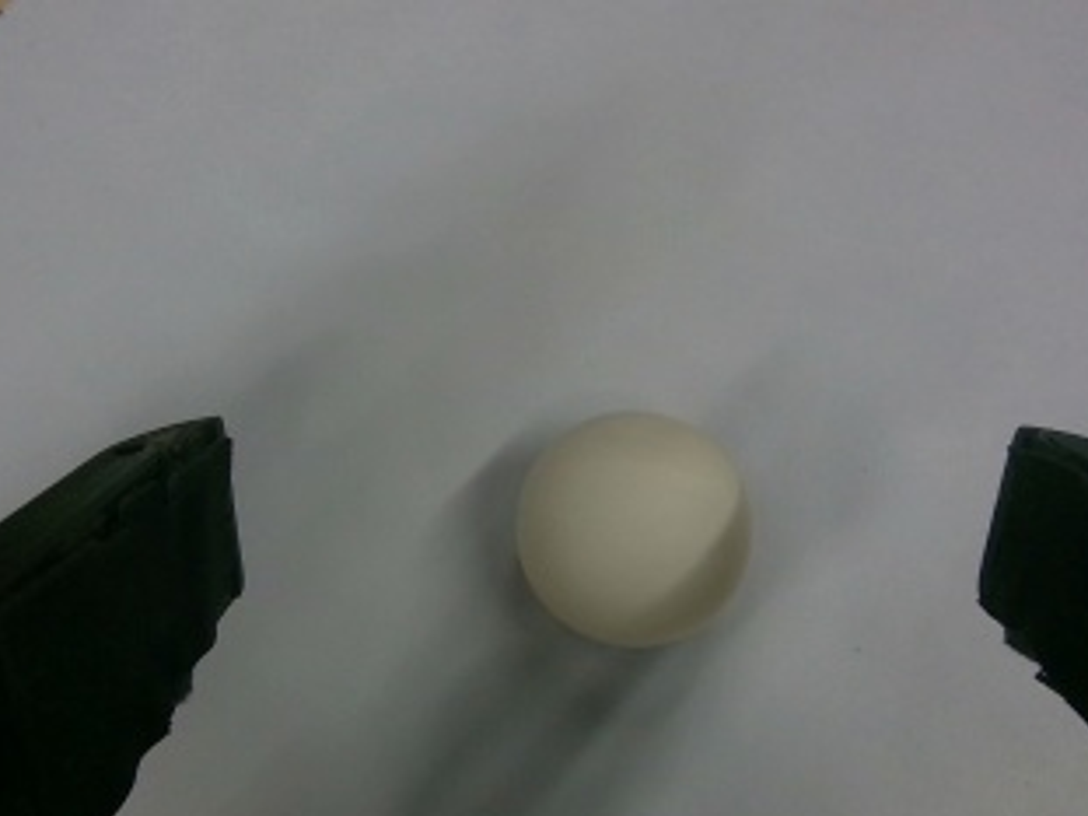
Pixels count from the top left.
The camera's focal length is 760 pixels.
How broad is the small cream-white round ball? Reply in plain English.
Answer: The breadth of the small cream-white round ball is about 3.8 cm.
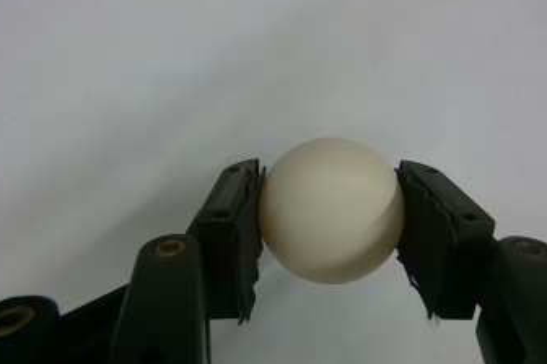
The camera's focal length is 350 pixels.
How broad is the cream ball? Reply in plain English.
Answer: The breadth of the cream ball is about 3.7 cm.
